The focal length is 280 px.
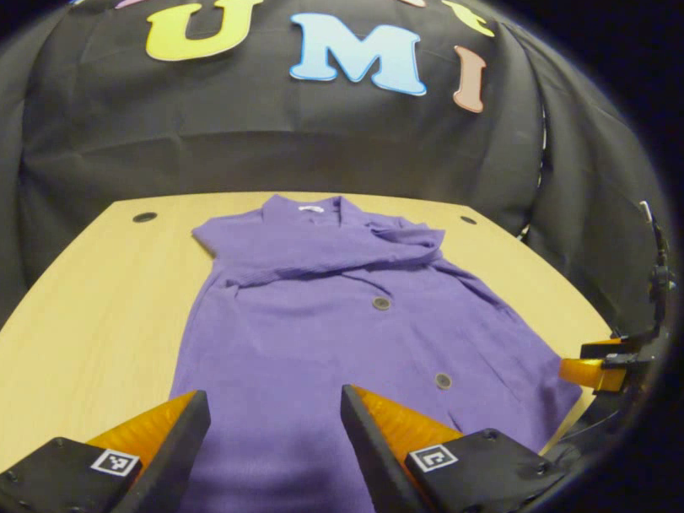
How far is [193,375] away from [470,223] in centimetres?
80.2

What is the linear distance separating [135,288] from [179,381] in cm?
19.4

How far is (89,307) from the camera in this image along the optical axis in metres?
0.237

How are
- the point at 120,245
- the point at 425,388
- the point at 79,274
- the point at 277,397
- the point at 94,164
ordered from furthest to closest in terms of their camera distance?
the point at 94,164 > the point at 120,245 > the point at 79,274 > the point at 425,388 > the point at 277,397

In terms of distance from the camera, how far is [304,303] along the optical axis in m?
0.316

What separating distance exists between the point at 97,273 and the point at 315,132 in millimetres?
654

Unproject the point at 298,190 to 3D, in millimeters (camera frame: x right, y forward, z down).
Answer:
(-118, 761, -221)

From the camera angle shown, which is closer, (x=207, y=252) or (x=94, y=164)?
(x=207, y=252)

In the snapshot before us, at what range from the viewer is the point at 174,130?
57.1 centimetres

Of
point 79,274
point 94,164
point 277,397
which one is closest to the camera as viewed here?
point 277,397

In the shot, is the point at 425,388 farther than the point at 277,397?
Yes

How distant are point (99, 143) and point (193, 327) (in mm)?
778

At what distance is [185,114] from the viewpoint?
1.830 ft

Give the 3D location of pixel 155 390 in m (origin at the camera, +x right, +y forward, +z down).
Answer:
(-0.167, 0.177, 0.142)

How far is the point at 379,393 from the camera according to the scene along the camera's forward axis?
0.225 m

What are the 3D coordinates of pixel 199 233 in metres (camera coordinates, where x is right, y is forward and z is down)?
(-0.248, 0.427, -0.051)

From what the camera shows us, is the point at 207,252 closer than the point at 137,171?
Yes

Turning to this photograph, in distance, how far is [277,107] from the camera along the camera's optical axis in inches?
24.40

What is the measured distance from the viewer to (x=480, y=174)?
0.861 meters

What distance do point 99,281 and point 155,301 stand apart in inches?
5.09

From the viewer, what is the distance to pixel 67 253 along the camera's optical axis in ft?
1.057

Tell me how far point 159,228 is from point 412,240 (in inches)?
19.30

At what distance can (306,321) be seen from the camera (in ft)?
0.965
